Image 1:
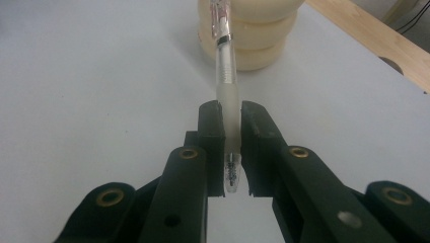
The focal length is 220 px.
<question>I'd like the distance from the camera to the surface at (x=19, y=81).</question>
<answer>231 millimeters</answer>
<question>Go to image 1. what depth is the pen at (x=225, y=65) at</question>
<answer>119 millimeters</answer>
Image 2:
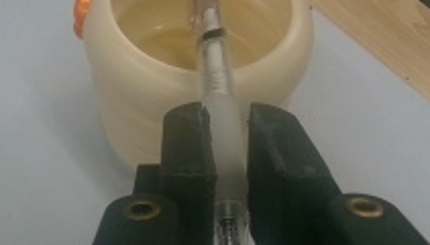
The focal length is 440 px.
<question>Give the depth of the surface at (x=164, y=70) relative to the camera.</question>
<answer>173 millimeters</answer>
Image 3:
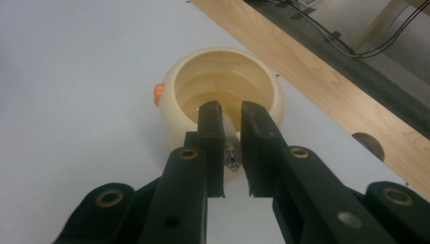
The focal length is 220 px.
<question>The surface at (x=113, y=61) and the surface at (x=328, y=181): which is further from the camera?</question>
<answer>The surface at (x=113, y=61)</answer>
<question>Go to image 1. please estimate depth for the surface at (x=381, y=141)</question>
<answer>228 millimeters</answer>
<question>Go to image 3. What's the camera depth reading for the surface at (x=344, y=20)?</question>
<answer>1429 millimeters</answer>
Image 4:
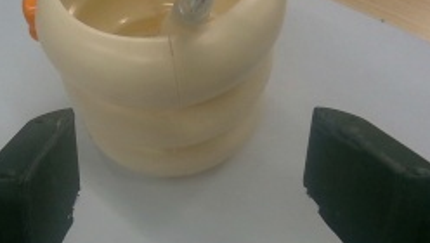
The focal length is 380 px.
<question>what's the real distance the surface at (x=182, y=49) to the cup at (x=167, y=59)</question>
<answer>6 millimeters</answer>
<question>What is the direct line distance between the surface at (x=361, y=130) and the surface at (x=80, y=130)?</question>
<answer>170 millimeters</answer>
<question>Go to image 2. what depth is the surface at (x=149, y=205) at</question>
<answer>76 millimeters</answer>
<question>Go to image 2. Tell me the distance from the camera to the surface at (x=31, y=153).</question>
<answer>251 millimeters</answer>
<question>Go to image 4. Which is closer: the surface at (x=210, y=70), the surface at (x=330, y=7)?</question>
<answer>The surface at (x=210, y=70)</answer>
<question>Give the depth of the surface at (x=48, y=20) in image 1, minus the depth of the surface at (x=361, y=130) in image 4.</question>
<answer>182 millimeters</answer>
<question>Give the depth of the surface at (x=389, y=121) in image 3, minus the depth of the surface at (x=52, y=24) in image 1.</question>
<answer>47 millimeters</answer>
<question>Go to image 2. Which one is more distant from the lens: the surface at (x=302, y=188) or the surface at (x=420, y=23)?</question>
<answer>The surface at (x=420, y=23)</answer>
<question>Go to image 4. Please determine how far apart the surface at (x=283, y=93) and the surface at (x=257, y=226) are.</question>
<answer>85 millimeters</answer>
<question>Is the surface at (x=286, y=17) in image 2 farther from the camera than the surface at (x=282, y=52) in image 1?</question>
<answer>No</answer>
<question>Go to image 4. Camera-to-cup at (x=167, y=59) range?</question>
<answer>130 millimeters</answer>
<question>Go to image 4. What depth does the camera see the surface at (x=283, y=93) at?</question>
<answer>237 millimeters</answer>
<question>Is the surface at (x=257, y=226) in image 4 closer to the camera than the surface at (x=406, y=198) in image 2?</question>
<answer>Yes</answer>
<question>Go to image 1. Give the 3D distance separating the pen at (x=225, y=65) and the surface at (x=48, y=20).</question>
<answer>282 millimeters</answer>
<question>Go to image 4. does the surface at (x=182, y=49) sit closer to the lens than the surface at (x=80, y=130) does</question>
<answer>Yes</answer>
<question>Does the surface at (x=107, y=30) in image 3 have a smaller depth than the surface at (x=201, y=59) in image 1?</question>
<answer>No</answer>
